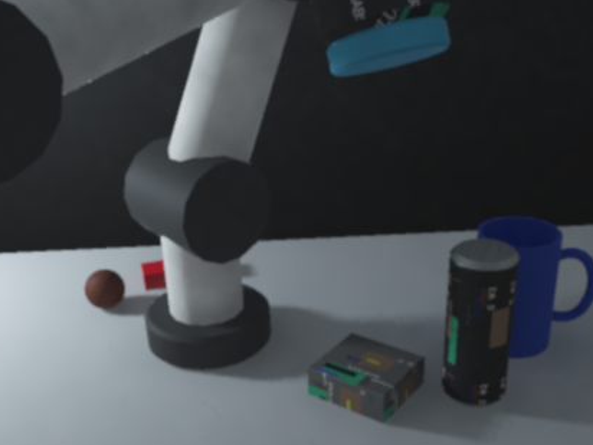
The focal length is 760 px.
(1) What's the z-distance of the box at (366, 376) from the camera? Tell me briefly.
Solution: About 0.632 meters.
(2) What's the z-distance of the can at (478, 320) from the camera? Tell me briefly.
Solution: About 0.598 meters.
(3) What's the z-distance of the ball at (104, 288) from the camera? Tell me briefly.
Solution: About 0.789 meters.
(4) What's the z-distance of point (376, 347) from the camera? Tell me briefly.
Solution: About 0.673 meters.
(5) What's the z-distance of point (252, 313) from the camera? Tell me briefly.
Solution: About 0.723 meters.
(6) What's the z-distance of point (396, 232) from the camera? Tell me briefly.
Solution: About 1.272 meters.
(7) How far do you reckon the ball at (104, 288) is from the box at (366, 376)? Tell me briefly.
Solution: About 0.308 meters.
